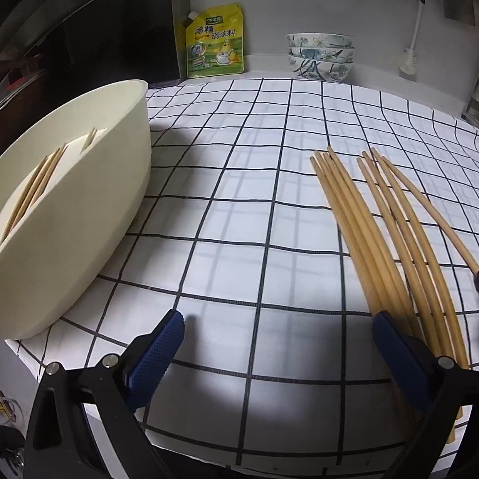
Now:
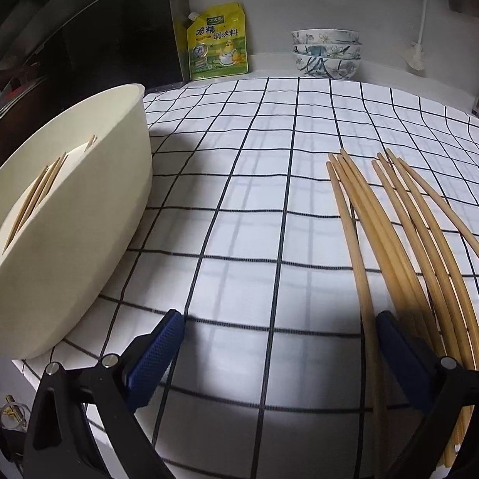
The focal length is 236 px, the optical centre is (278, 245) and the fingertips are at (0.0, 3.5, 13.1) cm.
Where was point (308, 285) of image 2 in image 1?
[293, 267]
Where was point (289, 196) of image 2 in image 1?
[278, 188]
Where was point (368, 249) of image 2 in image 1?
[350, 237]
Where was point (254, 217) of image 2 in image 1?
[245, 206]
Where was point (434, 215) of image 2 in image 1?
[414, 209]
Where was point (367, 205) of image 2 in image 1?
[349, 198]
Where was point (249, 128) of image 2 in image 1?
[243, 126]
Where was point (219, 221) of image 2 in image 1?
[212, 209]
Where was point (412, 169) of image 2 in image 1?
[395, 167]
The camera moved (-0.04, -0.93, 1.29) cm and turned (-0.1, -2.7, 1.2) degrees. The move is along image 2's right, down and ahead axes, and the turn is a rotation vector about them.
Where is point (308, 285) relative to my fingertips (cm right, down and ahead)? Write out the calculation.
Match in image 1: (293, 267)
Lens distortion: small
Without the rotation = (293, 267) rotated by (0.1, 2.7, -1.2) degrees = (305, 266)
Disparity in y = 266 - 285 = -19 px
Pixels from centre = 266 - 245 = 21 px
Depth = (focal length · move down - pixels from centre · move ahead) / disparity = (236 · (-0.93) - 21 · 1.29) / (-19) = (-219.48 - 27.09) / (-19) = -246.57 / (-19) = 13.0 cm
Right of the camera = (x - centre x) · depth / focal length = (308 - 278) · 13.0 / 236 = 1.7 cm
Down from the camera = (y - centre y) · depth / focal length = (285 - 245) · 13.0 / 236 = 2.2 cm
Offset = (right, down, depth) - fingertips = (1.7, 2.2, 13.0) - (0.0, 3.5, 13.1) = (1.7, -1.3, -0.1) cm
If I closed now, would that point be between the fingertips? maybe
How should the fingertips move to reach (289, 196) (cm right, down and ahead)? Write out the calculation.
Match in image 1: (278, 188)
Lens distortion: small
Without the rotation = (278, 188) rotated by (0.1, 2.7, -1.2) degrees = (288, 187)
Disparity in y = 187 - 196 = -9 px, too small to triangulate
Depth ≈ 16.4 cm
Right of the camera = (x - centre x) · depth / focal length = (289 - 278) · 16.4 / 236 = 0.8 cm
Down from the camera = (y - centre y) · depth / focal length = (196 - 245) · 16.4 / 236 = -3.4 cm
Offset = (right, down, depth) - fingertips = (0.8, -3.4, 16.4) - (0.0, 3.5, 13.1) = (0.8, -6.9, 3.3) cm
If I closed now, would that point be between the fingertips? no
